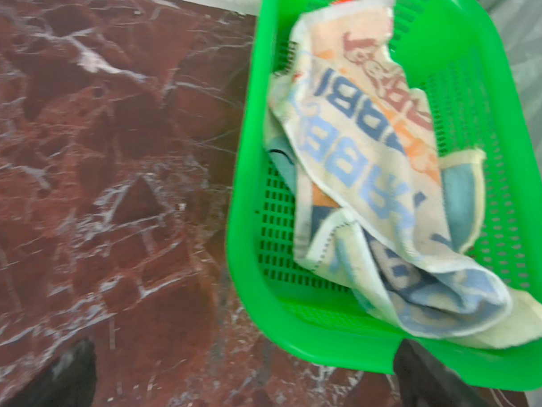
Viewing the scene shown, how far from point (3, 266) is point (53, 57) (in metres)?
0.185

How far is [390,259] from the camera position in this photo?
271 mm

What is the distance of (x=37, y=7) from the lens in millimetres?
273

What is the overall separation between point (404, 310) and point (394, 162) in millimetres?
116

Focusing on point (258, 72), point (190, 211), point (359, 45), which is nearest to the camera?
point (258, 72)

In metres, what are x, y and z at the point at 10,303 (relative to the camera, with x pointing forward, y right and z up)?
(0.207, -0.190, -0.068)

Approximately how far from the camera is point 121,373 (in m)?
0.221

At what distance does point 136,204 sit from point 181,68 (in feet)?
0.490

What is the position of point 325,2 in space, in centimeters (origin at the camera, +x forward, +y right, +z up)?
(35.4, 6.4, 22.5)

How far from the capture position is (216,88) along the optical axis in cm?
31.8

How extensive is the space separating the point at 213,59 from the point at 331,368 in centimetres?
31.1

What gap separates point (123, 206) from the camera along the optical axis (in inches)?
9.92

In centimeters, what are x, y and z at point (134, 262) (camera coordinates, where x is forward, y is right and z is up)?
(24.4, -11.3, -4.5)

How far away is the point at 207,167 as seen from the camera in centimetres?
28.8

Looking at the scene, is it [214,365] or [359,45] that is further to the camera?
[359,45]

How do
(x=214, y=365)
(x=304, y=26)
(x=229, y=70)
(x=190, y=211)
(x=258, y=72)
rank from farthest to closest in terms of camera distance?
(x=229, y=70) > (x=304, y=26) > (x=190, y=211) > (x=214, y=365) > (x=258, y=72)

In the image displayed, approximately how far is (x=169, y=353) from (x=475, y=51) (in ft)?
1.368

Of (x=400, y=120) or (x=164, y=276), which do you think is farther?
(x=400, y=120)

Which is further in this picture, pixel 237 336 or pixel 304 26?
pixel 304 26

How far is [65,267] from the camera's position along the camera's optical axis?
0.739 ft

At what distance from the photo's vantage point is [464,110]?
34.4 cm

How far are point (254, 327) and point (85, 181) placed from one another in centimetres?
18.7

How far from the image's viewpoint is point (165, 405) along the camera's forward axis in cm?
22.6
